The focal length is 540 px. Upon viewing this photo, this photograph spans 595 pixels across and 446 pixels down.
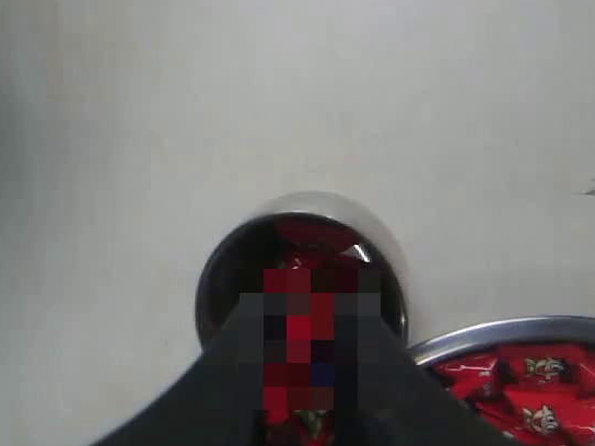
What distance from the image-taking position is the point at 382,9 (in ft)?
0.772

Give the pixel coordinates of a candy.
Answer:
(306, 427)

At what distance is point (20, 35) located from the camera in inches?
10.18

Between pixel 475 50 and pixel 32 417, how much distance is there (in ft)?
0.882

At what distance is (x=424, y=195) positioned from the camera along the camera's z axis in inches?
9.42

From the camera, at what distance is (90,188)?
26.0cm

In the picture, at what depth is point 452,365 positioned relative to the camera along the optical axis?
217 millimetres

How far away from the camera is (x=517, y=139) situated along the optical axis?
232mm

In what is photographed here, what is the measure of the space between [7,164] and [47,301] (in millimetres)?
69

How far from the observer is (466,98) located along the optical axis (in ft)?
0.766

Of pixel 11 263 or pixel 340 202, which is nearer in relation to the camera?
pixel 340 202

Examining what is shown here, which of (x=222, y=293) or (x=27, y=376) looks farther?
(x=27, y=376)

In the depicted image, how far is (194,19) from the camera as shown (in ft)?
0.810

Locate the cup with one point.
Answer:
(311, 202)

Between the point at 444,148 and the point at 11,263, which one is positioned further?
the point at 11,263

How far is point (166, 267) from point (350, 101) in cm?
11.6

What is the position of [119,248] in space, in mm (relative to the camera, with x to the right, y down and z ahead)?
(-84, 12, 260)

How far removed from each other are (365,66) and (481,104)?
0.176 ft

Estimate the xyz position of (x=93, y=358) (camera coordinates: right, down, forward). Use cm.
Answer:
(-9.7, 6.4, 26.6)
